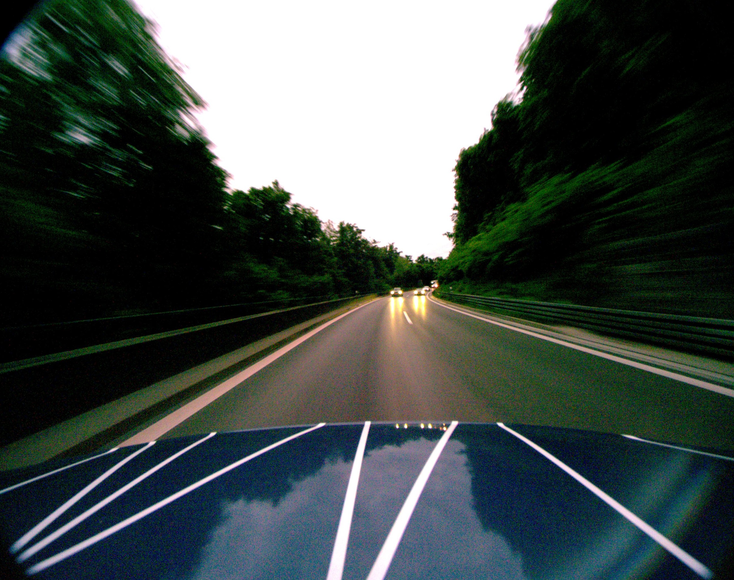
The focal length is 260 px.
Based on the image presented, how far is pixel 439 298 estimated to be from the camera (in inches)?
1250

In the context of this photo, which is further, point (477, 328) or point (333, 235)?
point (333, 235)

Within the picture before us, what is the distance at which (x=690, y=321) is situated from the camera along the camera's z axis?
5218 millimetres

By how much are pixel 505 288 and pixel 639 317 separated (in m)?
12.0

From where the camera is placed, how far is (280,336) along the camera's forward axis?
8.84 metres

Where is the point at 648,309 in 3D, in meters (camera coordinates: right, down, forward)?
(6.61, 0.39, 6.09)

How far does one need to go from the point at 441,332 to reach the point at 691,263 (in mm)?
6211

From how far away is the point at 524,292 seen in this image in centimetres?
1477

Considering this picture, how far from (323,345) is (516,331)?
723 centimetres

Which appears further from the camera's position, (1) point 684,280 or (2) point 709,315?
(1) point 684,280

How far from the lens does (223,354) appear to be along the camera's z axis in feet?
19.1

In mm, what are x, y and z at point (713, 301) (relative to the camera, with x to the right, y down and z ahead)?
(6482, 154, 4847)

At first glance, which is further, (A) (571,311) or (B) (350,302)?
(B) (350,302)

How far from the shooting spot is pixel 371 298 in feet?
122

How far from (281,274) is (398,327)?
14145 mm

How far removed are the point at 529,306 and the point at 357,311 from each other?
11.0 metres

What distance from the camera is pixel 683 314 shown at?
537cm

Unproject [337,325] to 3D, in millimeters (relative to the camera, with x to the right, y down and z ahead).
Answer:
(-1442, 1535, 12075)

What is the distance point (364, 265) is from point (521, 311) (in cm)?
5272

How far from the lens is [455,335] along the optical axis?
8966mm

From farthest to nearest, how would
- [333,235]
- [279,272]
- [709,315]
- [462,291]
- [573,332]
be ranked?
[333,235], [462,291], [279,272], [573,332], [709,315]

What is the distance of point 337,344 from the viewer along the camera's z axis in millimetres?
7920

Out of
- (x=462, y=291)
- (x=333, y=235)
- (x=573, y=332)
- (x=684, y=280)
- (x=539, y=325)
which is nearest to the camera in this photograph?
(x=684, y=280)
